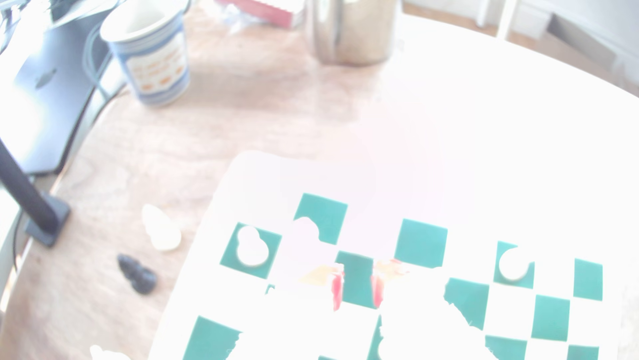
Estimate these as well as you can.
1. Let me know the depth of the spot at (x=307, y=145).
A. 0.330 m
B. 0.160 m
A
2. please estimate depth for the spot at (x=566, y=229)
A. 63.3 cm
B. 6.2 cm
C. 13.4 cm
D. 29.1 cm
D
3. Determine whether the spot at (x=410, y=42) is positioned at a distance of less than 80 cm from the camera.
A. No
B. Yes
B
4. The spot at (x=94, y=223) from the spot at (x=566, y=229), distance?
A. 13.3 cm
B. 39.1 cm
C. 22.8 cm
B
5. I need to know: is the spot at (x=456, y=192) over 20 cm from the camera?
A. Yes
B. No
A
